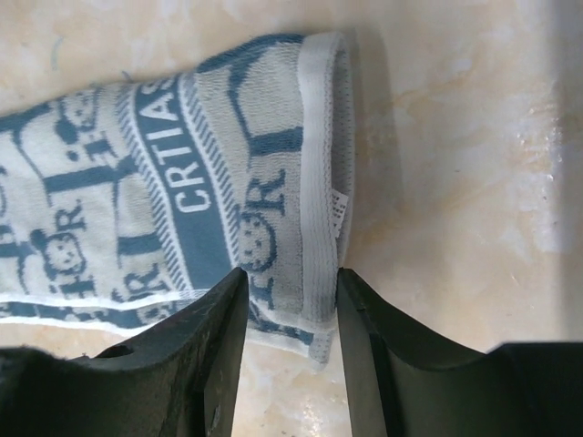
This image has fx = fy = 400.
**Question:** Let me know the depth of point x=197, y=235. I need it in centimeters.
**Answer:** It's roughly 19.6 centimeters from the lens.

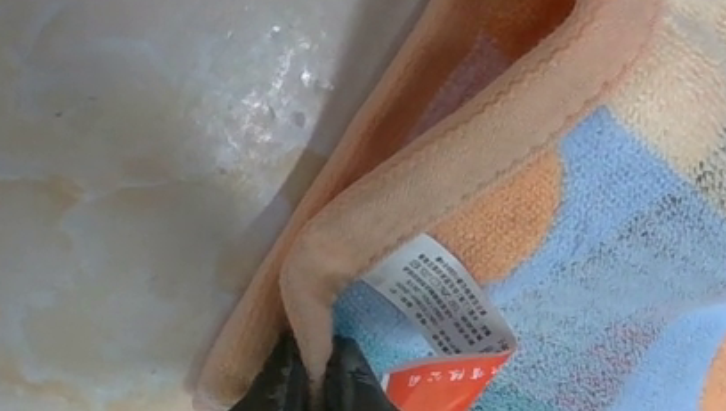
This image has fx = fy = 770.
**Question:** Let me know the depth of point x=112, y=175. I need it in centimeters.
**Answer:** It's roughly 12.0 centimeters from the lens.

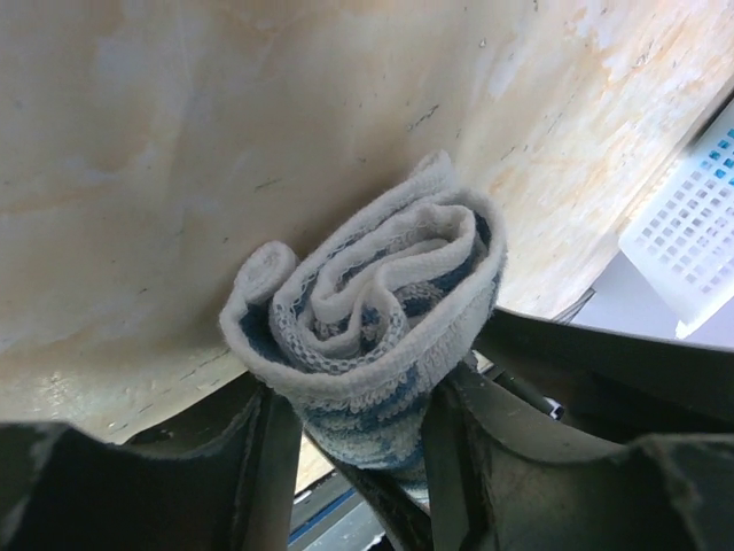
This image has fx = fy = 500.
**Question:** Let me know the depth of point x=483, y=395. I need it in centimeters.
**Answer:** It's roughly 9.3 centimeters from the lens.

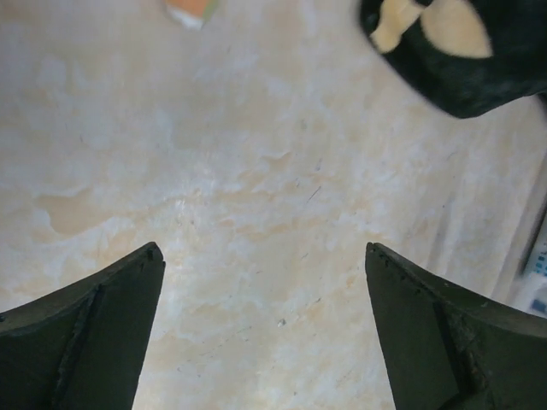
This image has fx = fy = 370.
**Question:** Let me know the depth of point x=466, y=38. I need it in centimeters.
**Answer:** It's roughly 29.9 centimeters from the lens.

